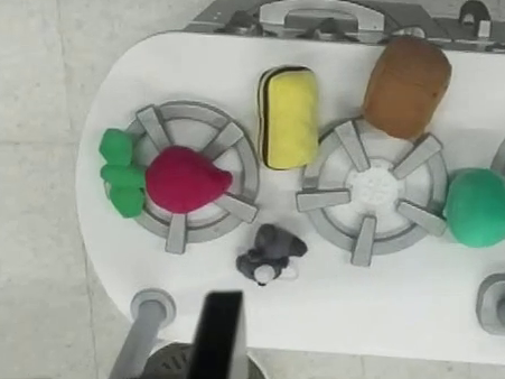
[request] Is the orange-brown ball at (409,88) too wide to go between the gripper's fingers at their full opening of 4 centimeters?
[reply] yes
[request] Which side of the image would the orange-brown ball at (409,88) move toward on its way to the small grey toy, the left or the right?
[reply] left
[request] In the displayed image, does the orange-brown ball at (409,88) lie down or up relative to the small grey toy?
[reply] up
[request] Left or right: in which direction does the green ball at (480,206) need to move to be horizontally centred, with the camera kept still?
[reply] left
